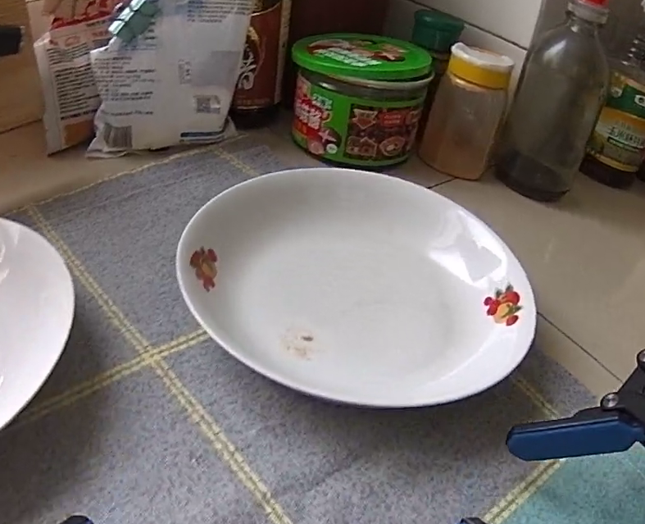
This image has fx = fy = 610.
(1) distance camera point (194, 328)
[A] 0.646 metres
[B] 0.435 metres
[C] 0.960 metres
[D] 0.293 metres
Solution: [D]
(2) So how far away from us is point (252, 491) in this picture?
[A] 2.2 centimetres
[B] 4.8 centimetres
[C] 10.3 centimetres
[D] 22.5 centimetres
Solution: [D]
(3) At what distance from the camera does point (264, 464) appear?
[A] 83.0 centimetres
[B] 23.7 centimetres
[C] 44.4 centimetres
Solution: [B]
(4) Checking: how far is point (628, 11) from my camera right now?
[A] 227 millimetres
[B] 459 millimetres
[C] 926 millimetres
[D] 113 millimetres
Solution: [B]
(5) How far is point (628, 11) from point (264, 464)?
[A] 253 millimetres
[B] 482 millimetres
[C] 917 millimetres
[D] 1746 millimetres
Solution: [B]
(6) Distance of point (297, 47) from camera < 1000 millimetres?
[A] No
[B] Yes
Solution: [B]
